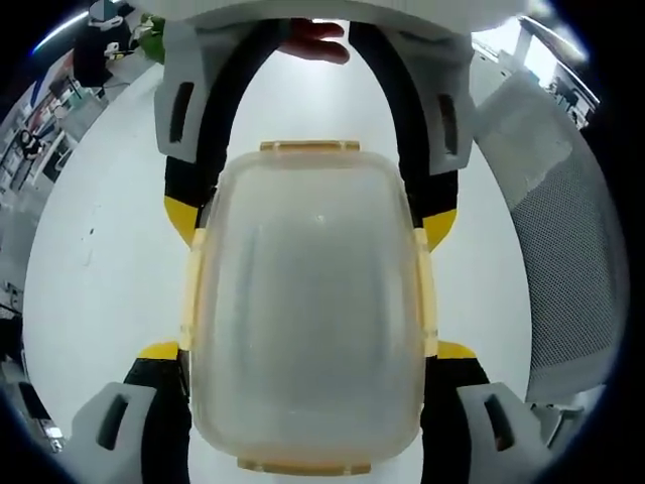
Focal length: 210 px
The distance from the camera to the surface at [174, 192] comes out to 9 centimetres.
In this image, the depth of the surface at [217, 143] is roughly 8 centimetres.
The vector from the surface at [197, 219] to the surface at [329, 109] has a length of 25 centimetres.
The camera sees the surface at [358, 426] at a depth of 10 centimetres.
